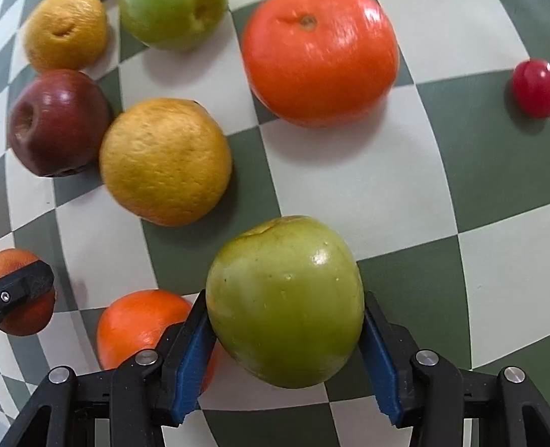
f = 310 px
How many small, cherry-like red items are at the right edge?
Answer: Just one
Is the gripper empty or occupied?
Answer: Occupied
From the camera, how far is the point at (x=490, y=262) in m? Roughly is fine.
Answer: 0.12 meters
Who is nearer to the camera, the green apple located at (x=285, y=301) or the point at (x=393, y=431)?
Answer: the green apple located at (x=285, y=301)
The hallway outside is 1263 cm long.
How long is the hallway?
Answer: The hallway is 1263 cm long.
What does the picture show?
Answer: A black and blue-grey gripper is at a round green fruit, with other round fruits in red, orange, yellow and green on a green and white checkered surface.
